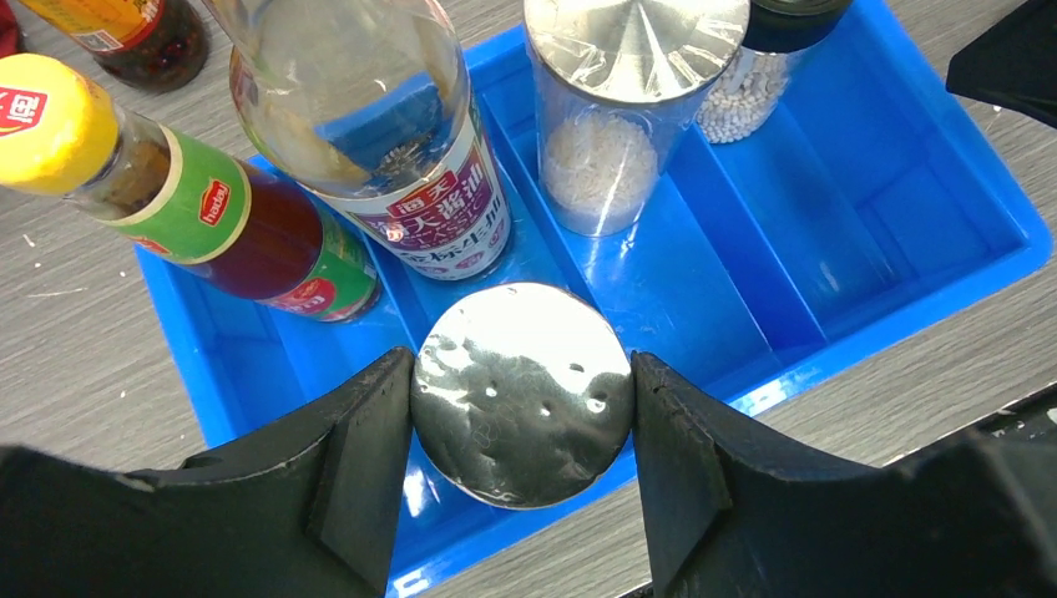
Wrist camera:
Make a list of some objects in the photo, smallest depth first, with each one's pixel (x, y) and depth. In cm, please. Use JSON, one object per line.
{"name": "clear glass bottle", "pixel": [368, 105], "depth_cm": 13.0}
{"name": "clear glass bottle", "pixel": [252, 233], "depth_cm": 19.0}
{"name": "clear glass bottle", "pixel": [779, 34], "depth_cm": 21.7}
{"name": "blue plastic tray", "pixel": [870, 209], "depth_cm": 29.0}
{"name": "dark sauce bottle", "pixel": [157, 46], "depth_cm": 31.2}

